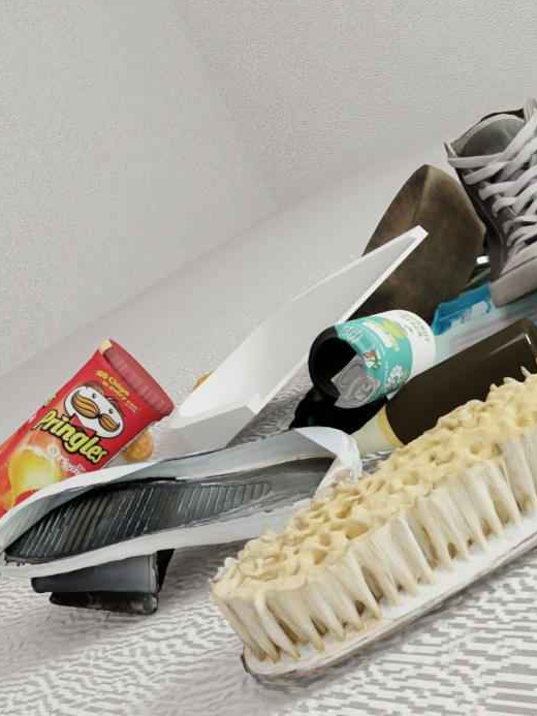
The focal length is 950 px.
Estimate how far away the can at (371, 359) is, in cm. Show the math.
Endpoints: (310, 380), (432, 331)
Actual size ≈ 8.8 cm
Apparent size = √((432 - 310)² + (380 - 331)²) = 131 px
Distance = focal length × actual size / apparent size = 950 × 8.8 / 131 = 63.8 cm
